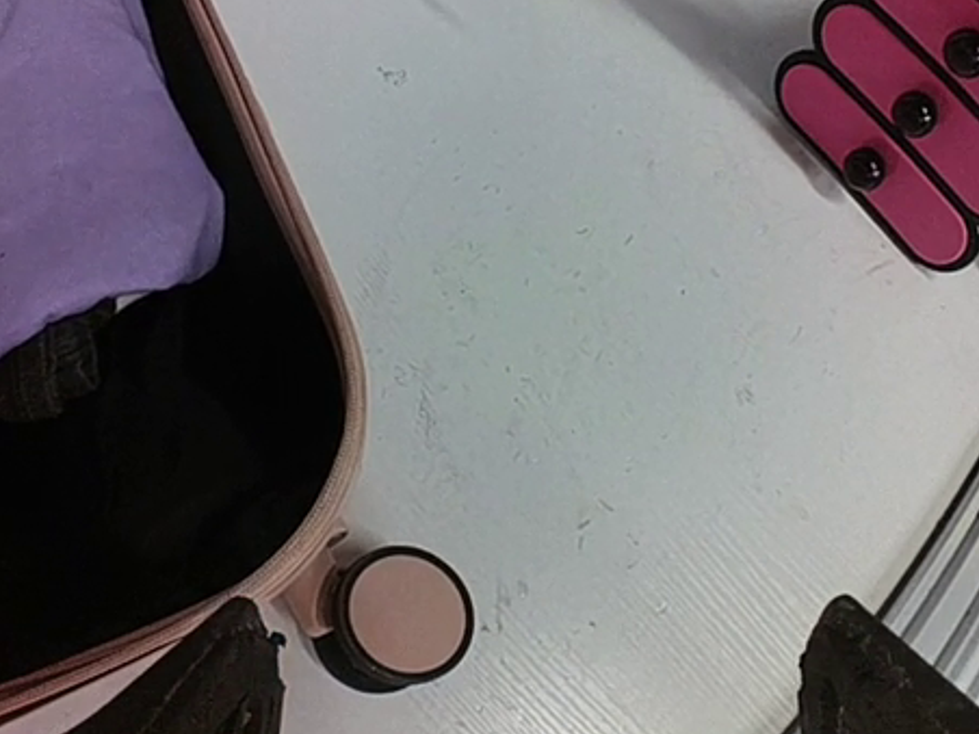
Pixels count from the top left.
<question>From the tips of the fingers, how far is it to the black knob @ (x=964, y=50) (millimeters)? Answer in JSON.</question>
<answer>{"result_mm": 427}</answer>
